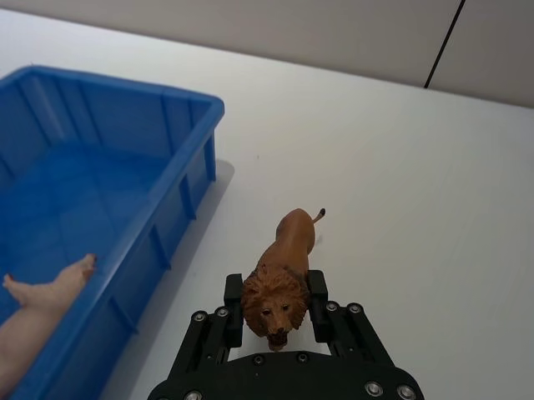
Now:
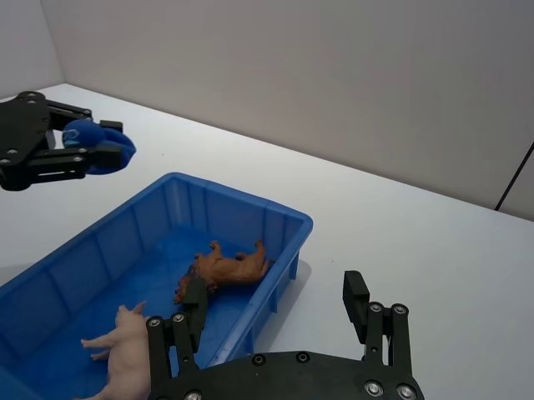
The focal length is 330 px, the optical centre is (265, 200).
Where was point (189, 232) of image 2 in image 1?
[77, 148]
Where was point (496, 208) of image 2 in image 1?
[426, 85]
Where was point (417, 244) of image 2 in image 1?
[349, 128]
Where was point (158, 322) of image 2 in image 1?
on the gripper
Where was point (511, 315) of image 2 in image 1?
[445, 182]
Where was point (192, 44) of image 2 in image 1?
out of view
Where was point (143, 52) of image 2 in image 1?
out of view
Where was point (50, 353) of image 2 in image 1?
out of view
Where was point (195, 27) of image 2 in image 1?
out of view
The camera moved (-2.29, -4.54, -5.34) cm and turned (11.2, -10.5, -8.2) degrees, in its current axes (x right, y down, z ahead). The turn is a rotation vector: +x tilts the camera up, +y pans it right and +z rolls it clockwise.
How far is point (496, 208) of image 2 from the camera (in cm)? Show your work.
Match in image 1: (426, 85)
Lens distortion: small
Without the rotation = (426, 85) rotated by (-11.2, 10.5, 8.2) degrees = (512, 174)
Parallax in y = 174 - 208 = -34 px
Pixels from centre = 174 - 200 = -26 px
Depth = (focal length × move down - pixels from centre × move ahead) / parallax = (330 × (-4.54) - (-26) × (-5.34)) / (-34) = (-1498.2 - 138.84) / (-34) = -1637.04 / (-34) = 48.1 cm
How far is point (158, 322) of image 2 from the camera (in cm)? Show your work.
Match in image 1: it moves with the camera, so can't triangulate
Depth ≈ 14.6 cm
